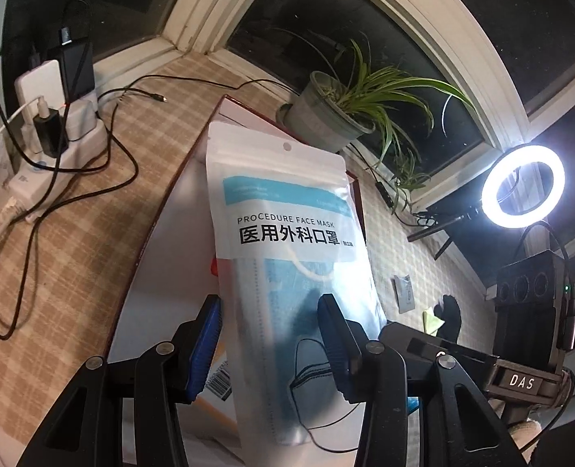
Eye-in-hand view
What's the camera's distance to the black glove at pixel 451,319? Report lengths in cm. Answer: about 49.3cm
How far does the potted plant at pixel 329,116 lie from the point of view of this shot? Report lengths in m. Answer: about 0.368m
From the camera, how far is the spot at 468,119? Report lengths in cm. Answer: about 44.6cm
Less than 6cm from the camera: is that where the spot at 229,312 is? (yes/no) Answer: no
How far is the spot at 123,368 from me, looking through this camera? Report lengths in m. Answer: about 0.063m
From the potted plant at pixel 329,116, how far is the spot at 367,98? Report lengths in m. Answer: about 0.088m
